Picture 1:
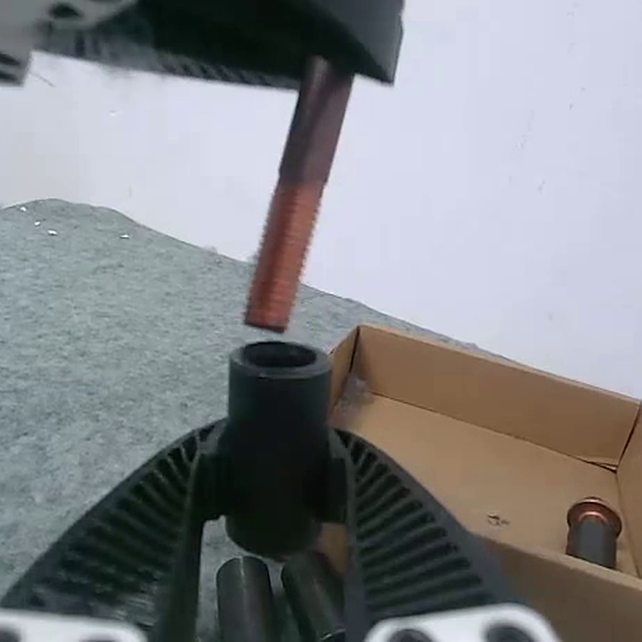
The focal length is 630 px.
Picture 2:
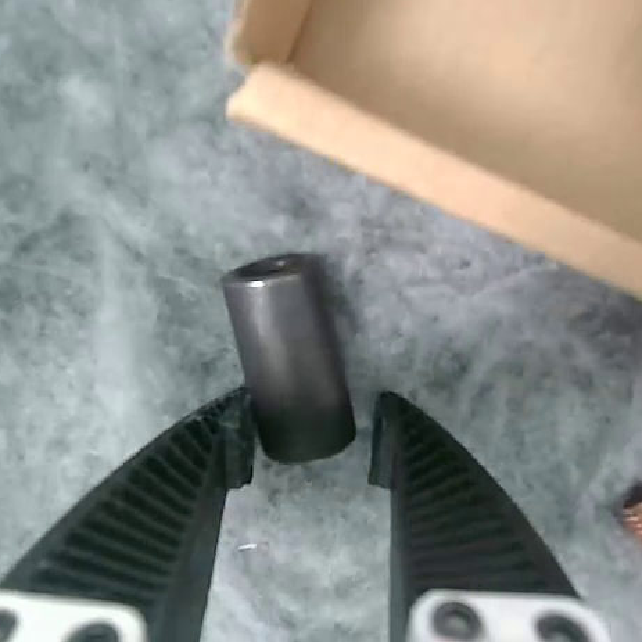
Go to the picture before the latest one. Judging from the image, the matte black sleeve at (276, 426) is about 39 mm long.
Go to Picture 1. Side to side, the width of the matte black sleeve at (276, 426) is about 20 mm.
